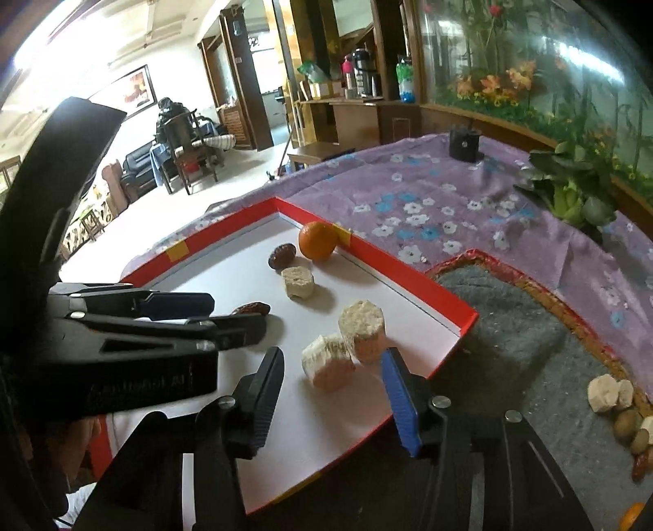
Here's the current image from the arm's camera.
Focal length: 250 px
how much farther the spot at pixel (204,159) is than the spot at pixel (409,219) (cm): 250.2
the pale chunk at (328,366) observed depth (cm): 12.5
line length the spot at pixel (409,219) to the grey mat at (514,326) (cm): 16.2
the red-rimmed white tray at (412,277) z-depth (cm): 17.0
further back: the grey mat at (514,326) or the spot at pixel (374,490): grey mat at (514,326)
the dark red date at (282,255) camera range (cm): 21.8
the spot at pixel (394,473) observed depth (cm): 10.6
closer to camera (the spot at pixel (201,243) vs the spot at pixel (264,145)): spot at pixel (201,243)
